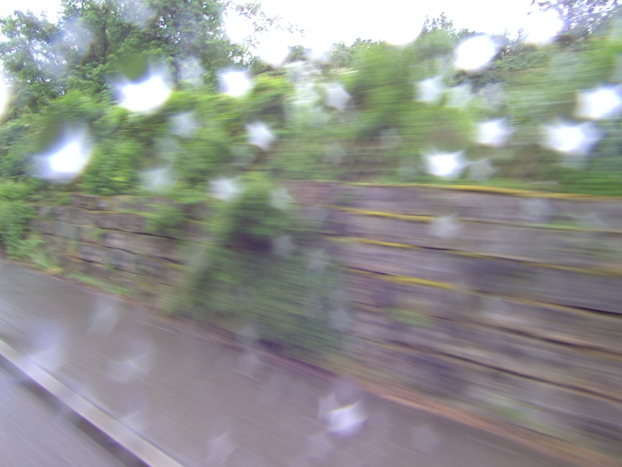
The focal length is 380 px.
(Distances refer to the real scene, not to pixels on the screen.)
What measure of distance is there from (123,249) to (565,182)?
738cm

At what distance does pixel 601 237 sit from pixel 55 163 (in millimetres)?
12330

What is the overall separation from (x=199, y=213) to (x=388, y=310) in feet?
12.1

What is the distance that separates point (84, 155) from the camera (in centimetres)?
1052

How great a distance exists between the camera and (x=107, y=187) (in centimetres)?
935

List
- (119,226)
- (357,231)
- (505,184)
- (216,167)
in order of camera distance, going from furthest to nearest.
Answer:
(119,226) > (216,167) > (357,231) > (505,184)

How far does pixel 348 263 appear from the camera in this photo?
468cm

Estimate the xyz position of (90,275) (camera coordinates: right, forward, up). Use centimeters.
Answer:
(-451, 811, -84)

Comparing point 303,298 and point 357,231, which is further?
point 357,231

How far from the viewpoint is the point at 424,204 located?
4426mm

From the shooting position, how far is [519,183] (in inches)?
195

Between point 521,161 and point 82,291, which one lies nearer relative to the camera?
point 521,161

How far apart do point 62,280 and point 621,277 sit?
30.0 ft

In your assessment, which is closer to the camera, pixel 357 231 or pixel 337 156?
pixel 357 231

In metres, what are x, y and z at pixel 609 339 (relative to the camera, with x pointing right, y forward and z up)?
(2.58, 3.16, -0.88)

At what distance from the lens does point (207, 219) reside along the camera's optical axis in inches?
253

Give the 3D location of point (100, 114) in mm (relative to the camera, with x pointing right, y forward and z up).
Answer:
(-5582, 10615, 3039)

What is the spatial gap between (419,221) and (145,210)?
18.3 ft

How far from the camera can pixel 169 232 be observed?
21.3 feet

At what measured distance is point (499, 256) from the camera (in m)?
3.82

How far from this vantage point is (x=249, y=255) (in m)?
5.24

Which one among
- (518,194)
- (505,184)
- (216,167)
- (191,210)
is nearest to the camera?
(518,194)

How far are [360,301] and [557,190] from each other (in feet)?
7.97
